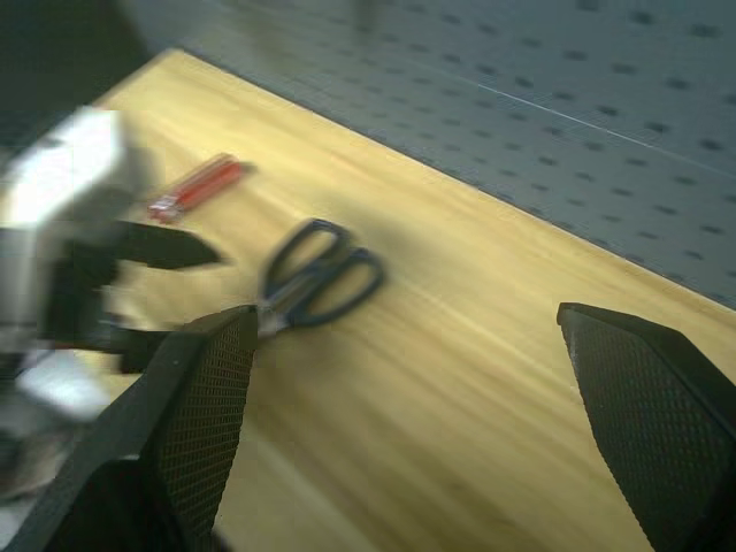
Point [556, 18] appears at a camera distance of 22 cm.
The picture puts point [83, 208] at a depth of 18 cm.
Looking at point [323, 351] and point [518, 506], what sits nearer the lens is point [518, 506].
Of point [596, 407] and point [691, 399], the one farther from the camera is point [596, 407].
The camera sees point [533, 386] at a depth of 27 cm.
